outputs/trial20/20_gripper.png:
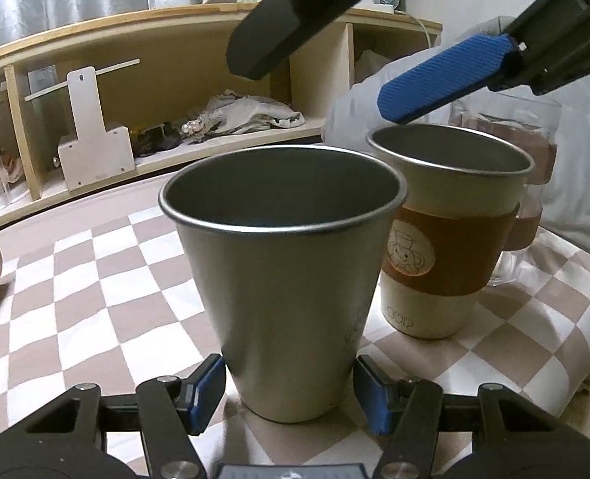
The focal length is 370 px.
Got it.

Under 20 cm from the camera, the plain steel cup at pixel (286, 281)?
Yes.

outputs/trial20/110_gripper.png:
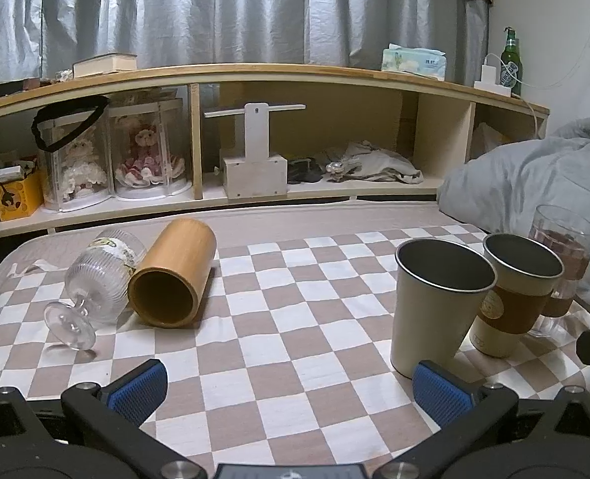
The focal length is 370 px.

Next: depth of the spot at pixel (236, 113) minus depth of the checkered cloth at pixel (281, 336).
About 38 cm.

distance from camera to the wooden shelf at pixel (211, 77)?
Looks like 67 cm.

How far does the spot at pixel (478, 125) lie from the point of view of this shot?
Estimated at 108 cm.

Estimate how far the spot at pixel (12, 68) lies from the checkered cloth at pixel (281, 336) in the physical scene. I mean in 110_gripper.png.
Close to 105 cm.

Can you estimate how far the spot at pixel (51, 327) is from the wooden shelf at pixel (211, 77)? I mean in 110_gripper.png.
My estimate is 56 cm.

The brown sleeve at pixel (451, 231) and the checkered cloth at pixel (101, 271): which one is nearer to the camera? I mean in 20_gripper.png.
The brown sleeve is closer to the camera.

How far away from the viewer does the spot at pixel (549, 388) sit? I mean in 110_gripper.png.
It's roughly 27 cm from the lens.

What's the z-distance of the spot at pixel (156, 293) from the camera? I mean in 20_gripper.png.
I'd say 24 cm.

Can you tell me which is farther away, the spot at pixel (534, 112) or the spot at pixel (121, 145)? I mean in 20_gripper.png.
The farther one is the spot at pixel (121, 145).

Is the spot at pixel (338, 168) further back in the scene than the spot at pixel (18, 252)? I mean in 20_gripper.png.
No.

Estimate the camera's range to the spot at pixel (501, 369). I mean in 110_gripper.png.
Around 30 cm.

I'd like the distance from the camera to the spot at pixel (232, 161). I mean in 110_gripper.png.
About 76 cm from the camera.

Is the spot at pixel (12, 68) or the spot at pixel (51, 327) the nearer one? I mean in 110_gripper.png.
the spot at pixel (51, 327)

